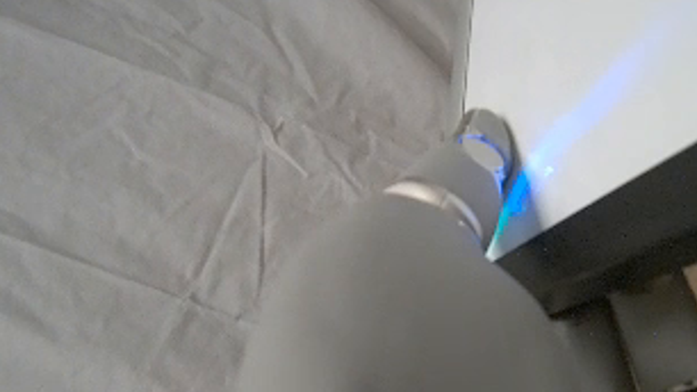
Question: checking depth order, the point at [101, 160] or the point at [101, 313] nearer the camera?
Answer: The point at [101, 313]

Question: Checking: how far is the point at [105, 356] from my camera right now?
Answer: 44.5 centimetres

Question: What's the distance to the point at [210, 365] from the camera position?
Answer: 44.8 centimetres

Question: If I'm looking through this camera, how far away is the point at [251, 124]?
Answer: 58.3 centimetres

